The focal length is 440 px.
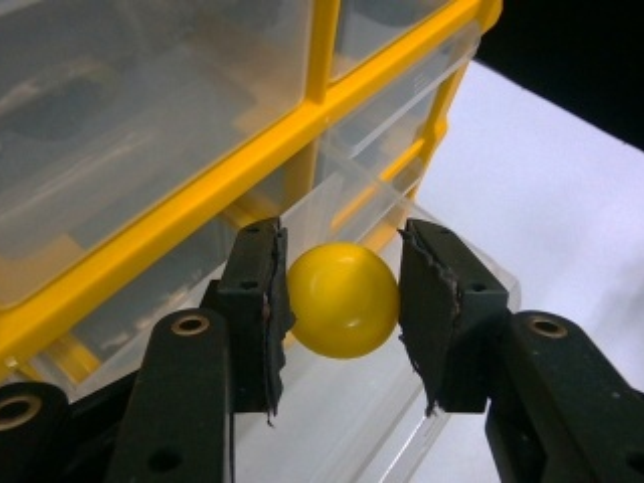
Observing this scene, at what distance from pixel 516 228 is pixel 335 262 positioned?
368 mm

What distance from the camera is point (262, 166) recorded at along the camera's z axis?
0.480ft

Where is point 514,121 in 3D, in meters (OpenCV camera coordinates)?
(0.214, -0.134, 0.496)

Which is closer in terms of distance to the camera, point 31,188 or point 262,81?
point 31,188

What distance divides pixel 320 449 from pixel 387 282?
23.6 cm

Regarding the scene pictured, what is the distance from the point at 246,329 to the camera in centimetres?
7.4

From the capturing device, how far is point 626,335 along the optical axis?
0.366 m

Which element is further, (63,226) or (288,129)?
(288,129)

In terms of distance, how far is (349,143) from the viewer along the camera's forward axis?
178 millimetres

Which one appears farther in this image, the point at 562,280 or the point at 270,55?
the point at 562,280

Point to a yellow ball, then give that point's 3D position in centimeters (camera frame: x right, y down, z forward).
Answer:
(343, 300), at (0.4, 1.2, 8.8)

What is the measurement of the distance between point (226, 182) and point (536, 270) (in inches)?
13.30

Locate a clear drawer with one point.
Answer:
(359, 403)

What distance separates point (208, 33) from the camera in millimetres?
105

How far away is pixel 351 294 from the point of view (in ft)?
0.291

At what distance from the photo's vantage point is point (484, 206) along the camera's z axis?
424mm

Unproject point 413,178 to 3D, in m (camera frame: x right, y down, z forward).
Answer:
(0.062, -0.043, 0.299)

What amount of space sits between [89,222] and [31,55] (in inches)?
1.72

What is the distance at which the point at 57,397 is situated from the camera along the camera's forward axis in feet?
0.187
